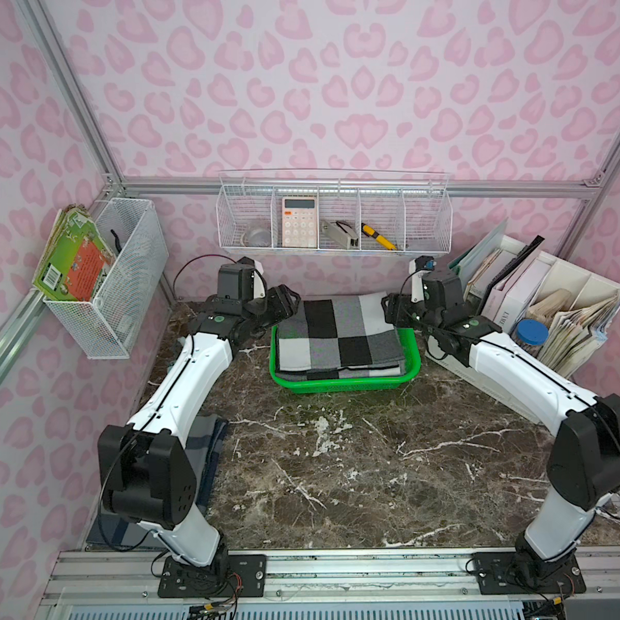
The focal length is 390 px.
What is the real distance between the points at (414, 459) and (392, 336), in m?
0.302
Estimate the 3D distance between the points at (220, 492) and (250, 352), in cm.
38.7
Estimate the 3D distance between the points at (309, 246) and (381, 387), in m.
0.405
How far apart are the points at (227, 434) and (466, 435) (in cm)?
58.2
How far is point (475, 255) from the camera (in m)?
0.880
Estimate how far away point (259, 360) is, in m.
1.088
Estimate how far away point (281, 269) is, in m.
1.195
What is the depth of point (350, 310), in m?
1.032
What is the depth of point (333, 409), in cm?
98.3
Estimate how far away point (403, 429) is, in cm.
94.8
